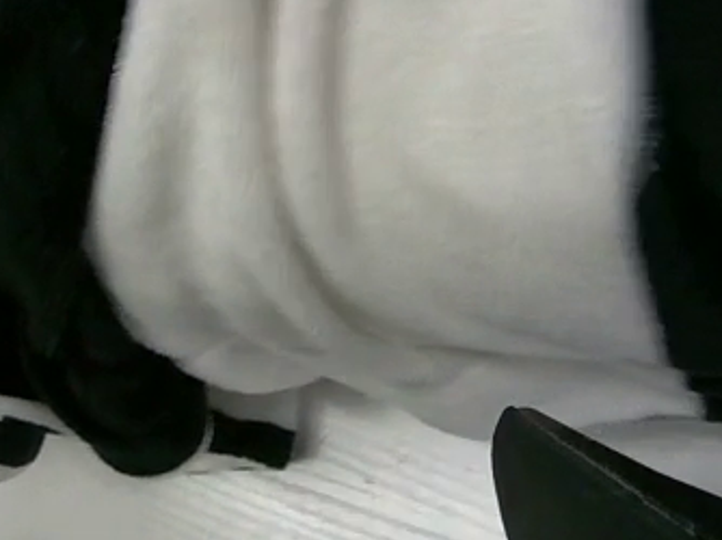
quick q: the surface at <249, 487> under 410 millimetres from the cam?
yes
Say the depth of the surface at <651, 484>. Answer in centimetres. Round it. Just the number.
11
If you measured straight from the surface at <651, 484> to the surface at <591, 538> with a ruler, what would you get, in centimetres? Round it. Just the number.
1
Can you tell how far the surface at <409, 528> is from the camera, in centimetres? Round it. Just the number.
27
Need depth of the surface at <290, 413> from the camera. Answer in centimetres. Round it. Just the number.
28
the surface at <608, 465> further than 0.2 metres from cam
no
